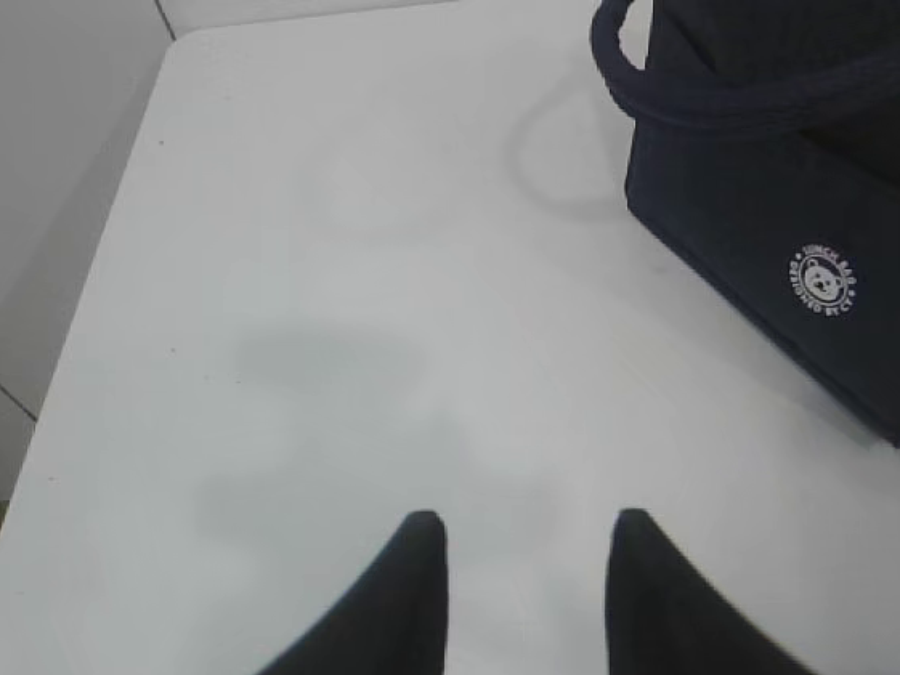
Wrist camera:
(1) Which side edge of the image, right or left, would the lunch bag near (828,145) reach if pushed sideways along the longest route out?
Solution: left
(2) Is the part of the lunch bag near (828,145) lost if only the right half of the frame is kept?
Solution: no
